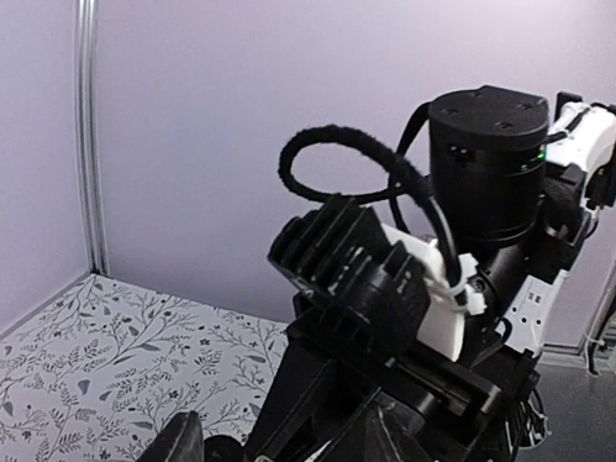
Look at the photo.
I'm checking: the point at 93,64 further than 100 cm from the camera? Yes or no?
No.
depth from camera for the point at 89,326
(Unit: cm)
63.6 cm from the camera.
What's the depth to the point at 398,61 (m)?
Estimated at 0.585 m.
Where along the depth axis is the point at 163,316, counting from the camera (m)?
That's 0.695 m.
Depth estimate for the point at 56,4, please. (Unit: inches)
Approximately 22.7 in.
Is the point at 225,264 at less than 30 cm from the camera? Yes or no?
No.
